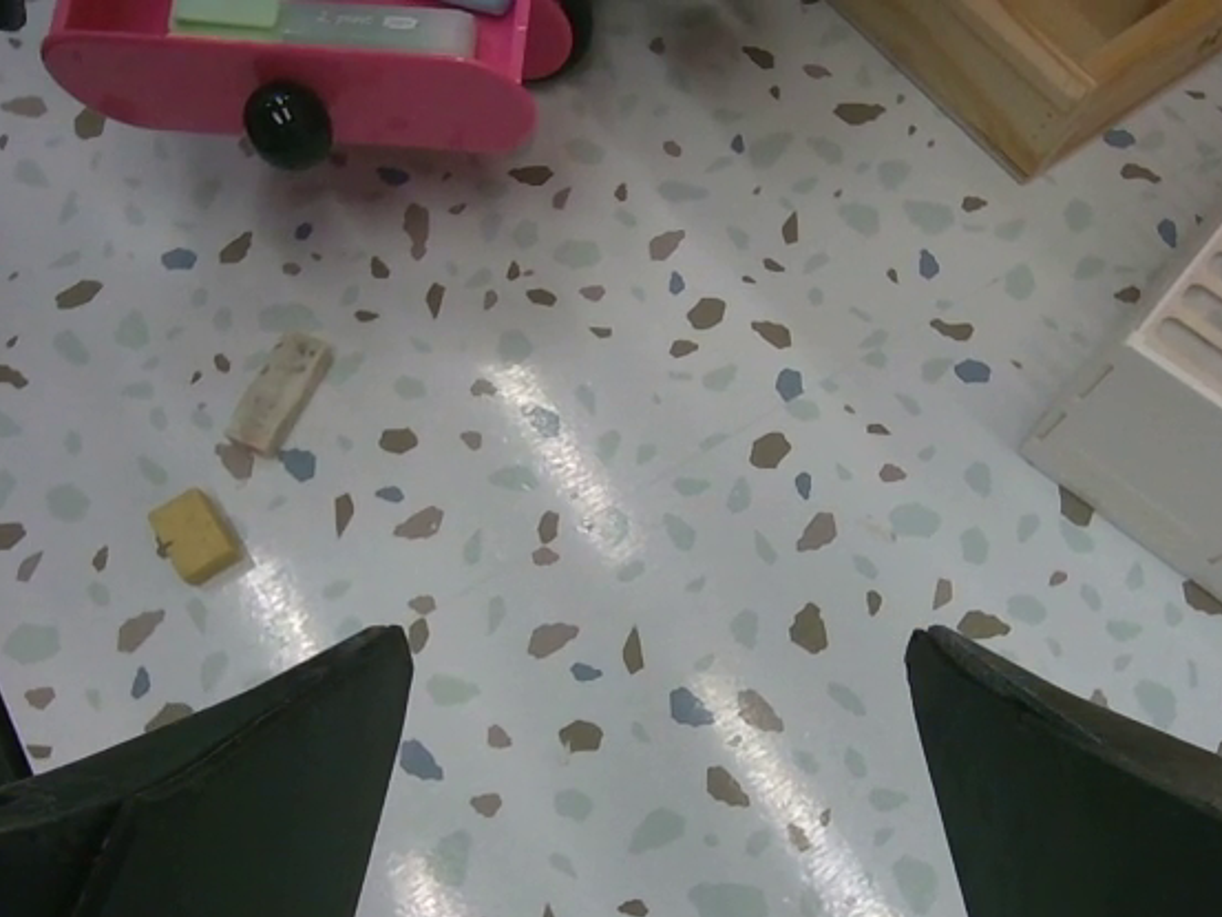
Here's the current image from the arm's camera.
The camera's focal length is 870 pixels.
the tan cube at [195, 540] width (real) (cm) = 2.6
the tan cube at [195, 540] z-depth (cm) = 33.7
